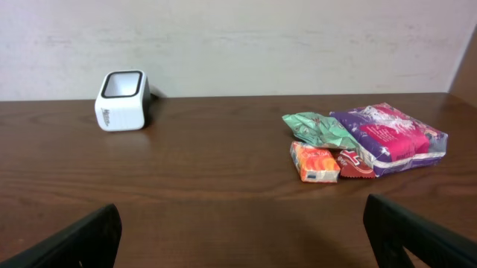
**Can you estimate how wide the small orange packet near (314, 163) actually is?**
About 6.6 centimetres

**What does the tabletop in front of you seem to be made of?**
The tabletop seems to be made of dark brown wood.

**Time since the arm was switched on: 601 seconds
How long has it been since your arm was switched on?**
It has been 601 seconds since the arm was switched on.

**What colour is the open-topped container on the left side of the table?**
White

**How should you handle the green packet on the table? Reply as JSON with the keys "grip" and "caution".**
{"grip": "pinch it gently by an edge or across its middle", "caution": "avoid squeezing hard, as the thin wrapper could tear or burst"}

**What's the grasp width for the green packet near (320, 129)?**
About 5.0 centimetres

